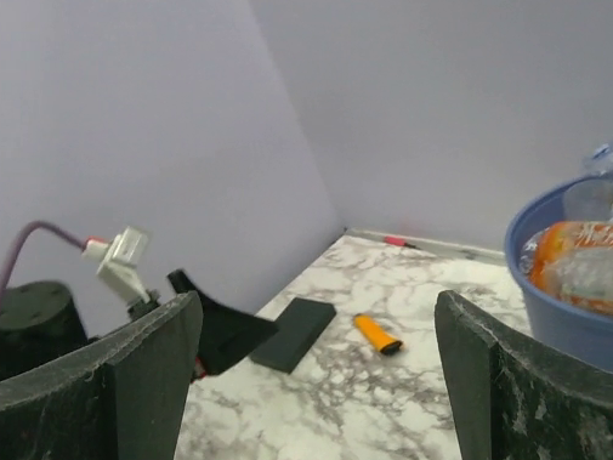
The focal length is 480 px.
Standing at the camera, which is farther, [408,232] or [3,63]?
[408,232]

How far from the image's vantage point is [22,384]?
0.083 meters

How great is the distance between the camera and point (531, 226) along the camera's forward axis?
507mm

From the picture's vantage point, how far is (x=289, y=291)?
1043mm

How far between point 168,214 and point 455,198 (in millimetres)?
549

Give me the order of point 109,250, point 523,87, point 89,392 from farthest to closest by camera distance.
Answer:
point 523,87 → point 109,250 → point 89,392

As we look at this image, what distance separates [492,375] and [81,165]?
836mm

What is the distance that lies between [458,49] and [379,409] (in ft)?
1.842

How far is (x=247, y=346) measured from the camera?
44.6 cm

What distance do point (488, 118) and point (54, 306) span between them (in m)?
0.666

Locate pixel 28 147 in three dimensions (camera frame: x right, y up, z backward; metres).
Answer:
(-0.428, 0.127, -0.756)

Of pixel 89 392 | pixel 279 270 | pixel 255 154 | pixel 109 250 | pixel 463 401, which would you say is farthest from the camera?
pixel 279 270

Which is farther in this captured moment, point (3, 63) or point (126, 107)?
point (126, 107)

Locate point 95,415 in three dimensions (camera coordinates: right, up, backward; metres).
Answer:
(-0.037, -0.033, -0.085)

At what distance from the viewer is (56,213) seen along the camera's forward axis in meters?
0.792

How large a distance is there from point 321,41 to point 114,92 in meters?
0.383

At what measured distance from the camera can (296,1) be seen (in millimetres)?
894

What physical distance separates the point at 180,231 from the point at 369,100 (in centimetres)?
44.4

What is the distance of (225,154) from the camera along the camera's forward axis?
3.215ft

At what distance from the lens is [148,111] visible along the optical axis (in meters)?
0.869

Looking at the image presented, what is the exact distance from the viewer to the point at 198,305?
15.9 centimetres

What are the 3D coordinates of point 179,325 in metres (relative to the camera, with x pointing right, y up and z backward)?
(-0.034, -0.026, -0.129)

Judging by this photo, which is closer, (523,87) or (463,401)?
(463,401)
